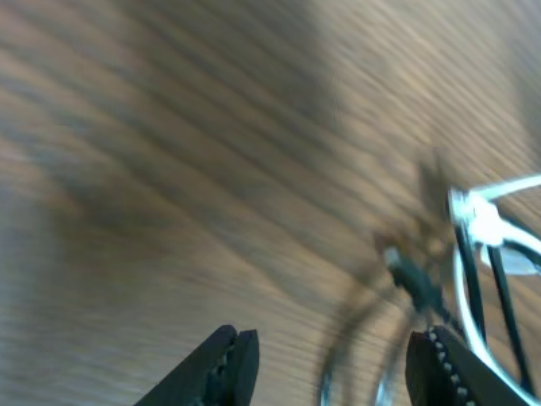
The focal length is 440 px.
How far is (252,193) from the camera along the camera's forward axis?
169mm

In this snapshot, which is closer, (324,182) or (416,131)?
(324,182)

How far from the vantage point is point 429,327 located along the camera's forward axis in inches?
7.84

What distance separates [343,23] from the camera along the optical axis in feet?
0.617

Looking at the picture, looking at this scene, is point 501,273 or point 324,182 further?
point 501,273

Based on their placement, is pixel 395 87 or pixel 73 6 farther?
pixel 395 87

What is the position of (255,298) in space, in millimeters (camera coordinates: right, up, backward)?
(-5, -36, -167)

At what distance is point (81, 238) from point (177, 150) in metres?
0.041

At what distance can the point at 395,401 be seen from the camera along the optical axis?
0.189 m

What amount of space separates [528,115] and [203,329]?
21.1 cm

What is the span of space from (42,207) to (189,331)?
0.061 metres

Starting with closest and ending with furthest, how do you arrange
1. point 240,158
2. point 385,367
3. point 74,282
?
point 74,282 → point 240,158 → point 385,367

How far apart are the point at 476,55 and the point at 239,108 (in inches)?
5.48

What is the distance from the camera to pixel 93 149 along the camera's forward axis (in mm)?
149

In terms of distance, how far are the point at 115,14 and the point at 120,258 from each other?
81 mm

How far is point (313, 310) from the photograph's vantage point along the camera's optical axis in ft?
0.579

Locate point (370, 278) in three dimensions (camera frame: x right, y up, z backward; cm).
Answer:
(4.4, -3.3, -18.8)

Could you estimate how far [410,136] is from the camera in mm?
200

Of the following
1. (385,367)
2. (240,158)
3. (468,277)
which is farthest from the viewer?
(468,277)

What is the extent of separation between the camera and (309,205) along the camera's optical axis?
0.178 meters

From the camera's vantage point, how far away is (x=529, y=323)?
227 mm

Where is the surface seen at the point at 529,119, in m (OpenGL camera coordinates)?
(0.151, 0.049, -0.236)

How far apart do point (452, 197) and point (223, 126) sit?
4.68 inches
